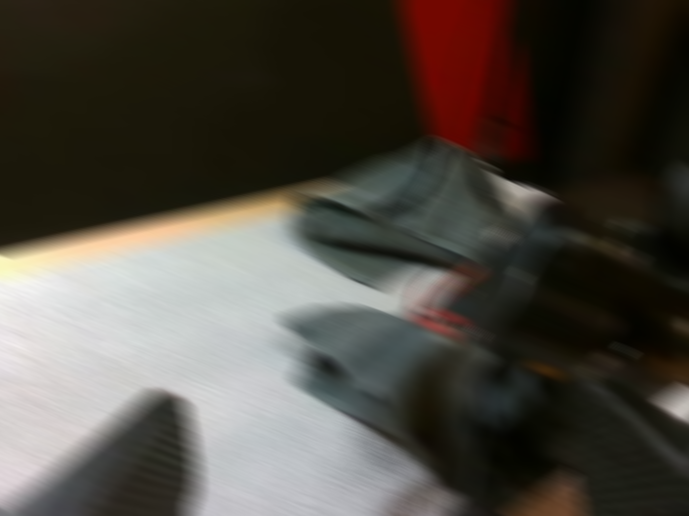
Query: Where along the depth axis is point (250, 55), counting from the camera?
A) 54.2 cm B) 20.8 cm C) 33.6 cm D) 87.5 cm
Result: D
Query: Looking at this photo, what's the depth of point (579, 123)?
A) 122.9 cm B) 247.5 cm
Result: A
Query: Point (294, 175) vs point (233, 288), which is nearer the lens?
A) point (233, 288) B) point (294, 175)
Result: A
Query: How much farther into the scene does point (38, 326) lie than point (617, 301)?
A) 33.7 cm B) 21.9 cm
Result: A
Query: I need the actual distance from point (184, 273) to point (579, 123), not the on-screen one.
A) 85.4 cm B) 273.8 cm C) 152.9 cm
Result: A
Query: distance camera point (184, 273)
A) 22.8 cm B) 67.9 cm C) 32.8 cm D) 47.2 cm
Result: B
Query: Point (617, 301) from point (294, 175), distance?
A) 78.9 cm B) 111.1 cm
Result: A
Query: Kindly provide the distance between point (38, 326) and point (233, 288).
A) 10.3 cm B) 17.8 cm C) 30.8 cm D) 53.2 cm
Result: B
